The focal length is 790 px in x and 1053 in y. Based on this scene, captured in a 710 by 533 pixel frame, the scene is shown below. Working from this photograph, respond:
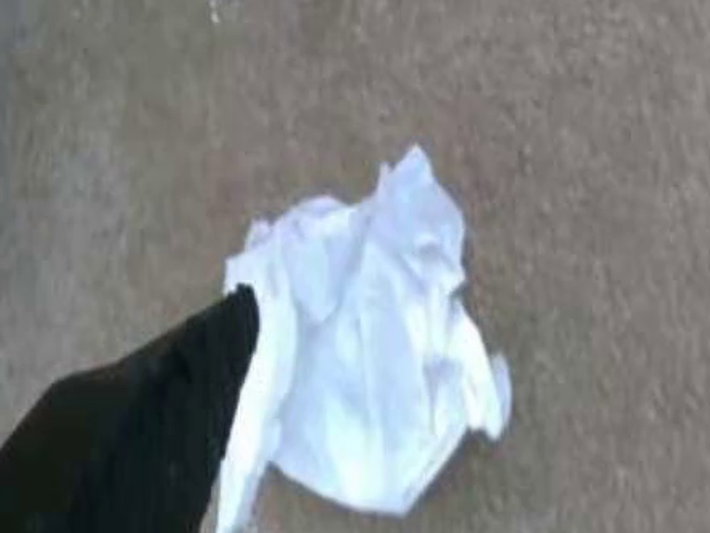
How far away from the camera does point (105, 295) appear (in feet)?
0.93

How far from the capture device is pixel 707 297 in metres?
0.20

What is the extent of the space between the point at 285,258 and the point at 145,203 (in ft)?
0.23

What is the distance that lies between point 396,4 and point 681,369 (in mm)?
122

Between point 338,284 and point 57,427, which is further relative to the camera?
point 338,284

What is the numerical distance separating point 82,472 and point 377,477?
0.459 ft

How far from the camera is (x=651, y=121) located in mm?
215

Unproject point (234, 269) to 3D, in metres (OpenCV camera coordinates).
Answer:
(-0.032, 0.001, 0.233)

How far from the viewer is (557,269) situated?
0.22 meters

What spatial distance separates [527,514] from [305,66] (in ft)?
0.42

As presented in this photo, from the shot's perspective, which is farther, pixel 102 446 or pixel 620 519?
pixel 620 519

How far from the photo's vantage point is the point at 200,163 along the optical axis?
27.4cm

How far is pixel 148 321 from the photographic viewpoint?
10.80 inches

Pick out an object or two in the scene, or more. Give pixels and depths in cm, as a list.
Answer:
- tissue [361,377]: 22.4 cm

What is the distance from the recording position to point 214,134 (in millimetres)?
273

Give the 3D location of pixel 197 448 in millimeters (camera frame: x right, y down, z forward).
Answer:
(-20, 18, 109)

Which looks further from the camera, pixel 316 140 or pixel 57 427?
pixel 316 140

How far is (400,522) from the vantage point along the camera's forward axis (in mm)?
231
